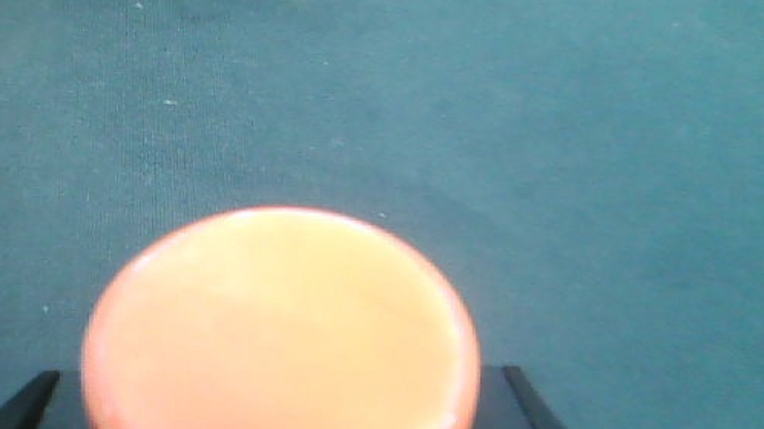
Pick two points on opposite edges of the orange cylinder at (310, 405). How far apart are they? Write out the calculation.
Real size ≈ 4.4 cm
Endpoints: (86, 405), (474, 405)
Apparent size = 474 - 86 = 388 px
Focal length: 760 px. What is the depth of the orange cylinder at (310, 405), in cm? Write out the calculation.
Distance = focal length × real size / apparent size = 760 × 4.4 / 388 = 8.6 cm
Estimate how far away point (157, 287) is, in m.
0.099
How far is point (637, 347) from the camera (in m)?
0.433
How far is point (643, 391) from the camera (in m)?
0.415
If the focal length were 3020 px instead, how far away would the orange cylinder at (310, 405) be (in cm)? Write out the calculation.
Distance = focal length × real size / apparent size = 3020 × 4.4 / 388 = 34.2 cm
